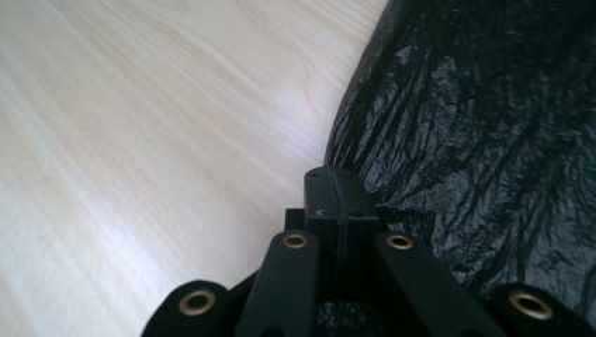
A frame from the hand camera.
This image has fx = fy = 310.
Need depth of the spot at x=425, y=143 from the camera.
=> Roughly 12.1 cm from the viewpoint.
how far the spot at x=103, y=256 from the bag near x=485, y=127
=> 16.0 cm or so.
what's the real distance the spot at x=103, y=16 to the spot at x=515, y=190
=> 21.7 cm or so.
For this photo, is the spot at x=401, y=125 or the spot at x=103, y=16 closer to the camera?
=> Going with the spot at x=401, y=125.
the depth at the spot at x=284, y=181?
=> Somewhere near 12.7 cm.
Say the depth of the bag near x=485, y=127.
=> Somewhere near 12.8 cm.
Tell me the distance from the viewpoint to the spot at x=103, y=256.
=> It's 11.2 cm away.
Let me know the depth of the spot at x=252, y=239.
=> Estimated at 11.6 cm.
